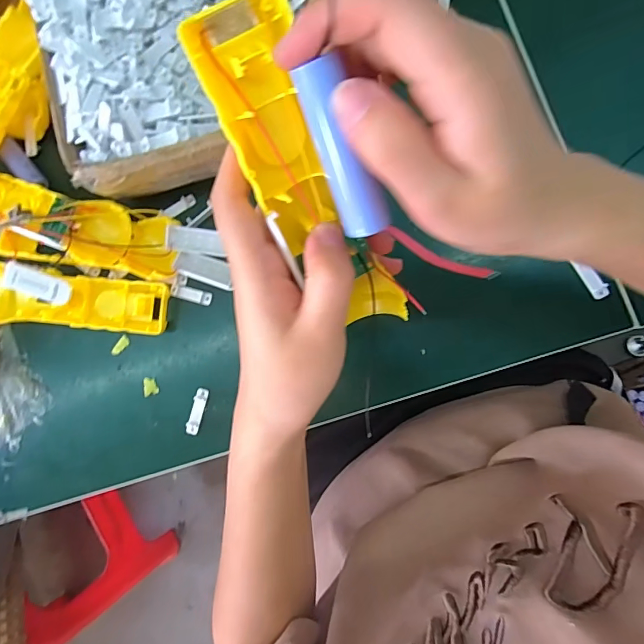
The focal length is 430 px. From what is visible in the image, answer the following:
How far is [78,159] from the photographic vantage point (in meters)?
0.30

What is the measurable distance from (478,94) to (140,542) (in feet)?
3.90

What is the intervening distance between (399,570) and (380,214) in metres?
0.25

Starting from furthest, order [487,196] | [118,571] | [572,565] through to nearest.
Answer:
[118,571], [572,565], [487,196]

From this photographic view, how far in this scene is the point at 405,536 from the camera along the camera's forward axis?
1.066 feet

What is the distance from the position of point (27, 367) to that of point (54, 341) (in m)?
0.04

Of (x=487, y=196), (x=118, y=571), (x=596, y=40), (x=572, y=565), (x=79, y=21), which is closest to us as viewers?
(x=487, y=196)

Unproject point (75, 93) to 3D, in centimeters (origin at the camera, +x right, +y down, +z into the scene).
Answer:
(-18.2, -16.8, 30.2)

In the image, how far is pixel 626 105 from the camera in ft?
1.09

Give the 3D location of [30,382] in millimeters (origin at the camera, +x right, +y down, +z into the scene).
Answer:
(-262, 54, 376)

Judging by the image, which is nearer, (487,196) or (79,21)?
(487,196)

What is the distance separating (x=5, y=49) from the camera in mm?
339

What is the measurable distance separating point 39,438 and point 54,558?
106.8cm

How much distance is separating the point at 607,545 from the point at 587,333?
0.526 ft

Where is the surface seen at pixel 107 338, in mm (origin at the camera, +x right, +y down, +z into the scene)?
(-189, 14, 369)

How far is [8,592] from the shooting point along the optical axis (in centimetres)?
70.0

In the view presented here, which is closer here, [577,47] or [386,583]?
[386,583]

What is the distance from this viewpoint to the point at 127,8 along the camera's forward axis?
0.29 metres

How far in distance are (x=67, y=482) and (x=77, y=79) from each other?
1.061 feet

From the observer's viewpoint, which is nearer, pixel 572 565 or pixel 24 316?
pixel 572 565

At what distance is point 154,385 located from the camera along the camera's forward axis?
36.6cm

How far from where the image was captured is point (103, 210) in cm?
33.8

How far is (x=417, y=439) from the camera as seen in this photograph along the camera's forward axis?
401 mm
